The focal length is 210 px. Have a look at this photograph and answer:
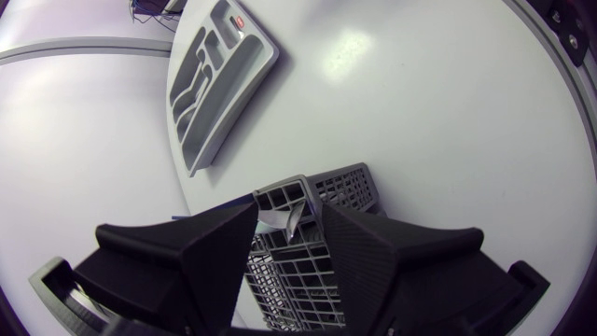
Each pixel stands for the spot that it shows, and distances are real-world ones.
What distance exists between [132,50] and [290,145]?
2.715 ft

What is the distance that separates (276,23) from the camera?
313 millimetres

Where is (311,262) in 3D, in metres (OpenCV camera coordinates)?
(0.017, 0.088, 0.153)

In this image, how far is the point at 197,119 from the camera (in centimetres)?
43.4

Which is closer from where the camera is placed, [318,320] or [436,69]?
[318,320]

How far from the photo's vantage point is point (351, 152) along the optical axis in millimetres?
251

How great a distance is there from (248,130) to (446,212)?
337 millimetres

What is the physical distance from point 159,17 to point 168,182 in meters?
1.088

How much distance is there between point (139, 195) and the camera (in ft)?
1.901

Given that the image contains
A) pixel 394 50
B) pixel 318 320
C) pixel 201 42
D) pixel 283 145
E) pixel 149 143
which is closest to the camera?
pixel 318 320

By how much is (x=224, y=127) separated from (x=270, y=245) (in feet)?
0.881

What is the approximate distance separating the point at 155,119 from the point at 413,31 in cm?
95.0

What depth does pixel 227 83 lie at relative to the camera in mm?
388

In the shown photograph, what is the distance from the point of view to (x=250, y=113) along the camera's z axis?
374 millimetres

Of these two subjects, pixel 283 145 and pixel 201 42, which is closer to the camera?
pixel 283 145

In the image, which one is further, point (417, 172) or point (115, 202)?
point (115, 202)

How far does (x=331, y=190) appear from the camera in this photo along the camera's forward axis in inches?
6.78

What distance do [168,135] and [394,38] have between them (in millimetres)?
872

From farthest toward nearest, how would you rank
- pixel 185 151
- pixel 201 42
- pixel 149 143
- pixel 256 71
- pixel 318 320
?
1. pixel 149 143
2. pixel 185 151
3. pixel 201 42
4. pixel 256 71
5. pixel 318 320

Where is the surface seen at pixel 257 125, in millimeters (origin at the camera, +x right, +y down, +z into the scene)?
(-55, -46, 363)

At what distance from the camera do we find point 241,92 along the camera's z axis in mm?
319

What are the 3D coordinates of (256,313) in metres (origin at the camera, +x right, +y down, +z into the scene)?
(-0.089, 0.436, 0.448)

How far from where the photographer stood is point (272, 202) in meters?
0.172
